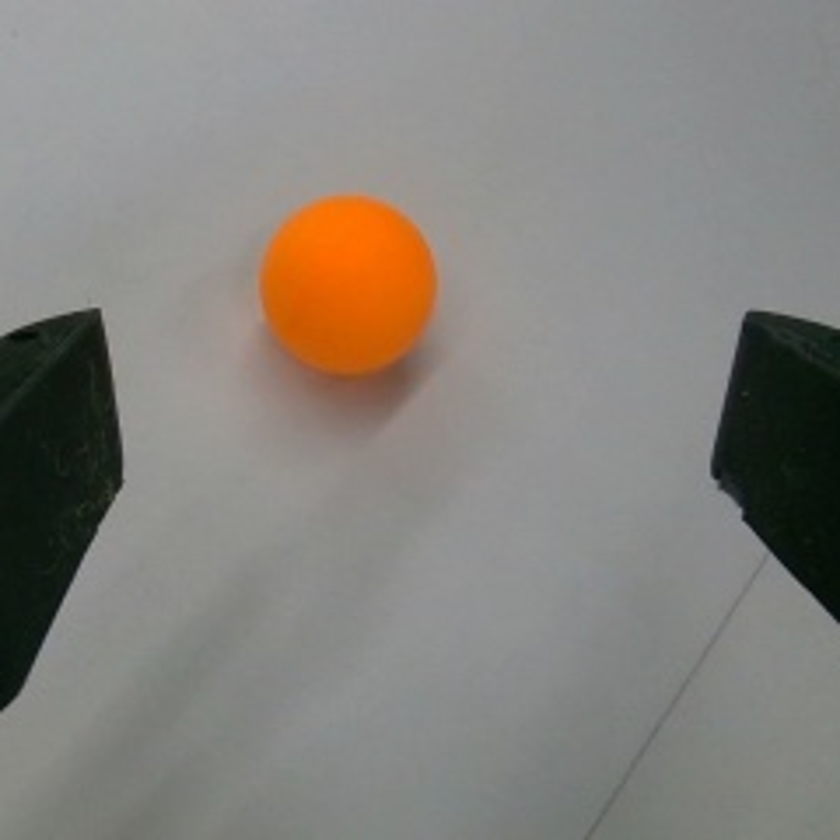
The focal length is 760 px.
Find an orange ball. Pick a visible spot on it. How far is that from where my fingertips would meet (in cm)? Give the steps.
Where the fingertips would meet: pixel (403, 387), depth: about 10.8 cm
Orange ball: pixel (348, 285), depth: about 16.0 cm
Ahead = object depth - fingertip depth = 16.0 - 10.8 = 5.2 cm
Right of the fingertips: about -0.9 cm
Down from the fingertips: about -2.4 cm
Total distance = sqrt(ahead^2 + right^2 + down^2) = sqrt(5.2^2 + (-0.9)^2 + (-2.4)^2) = 5.8 cm
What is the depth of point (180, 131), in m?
0.215
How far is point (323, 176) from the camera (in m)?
0.214
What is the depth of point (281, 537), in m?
0.165
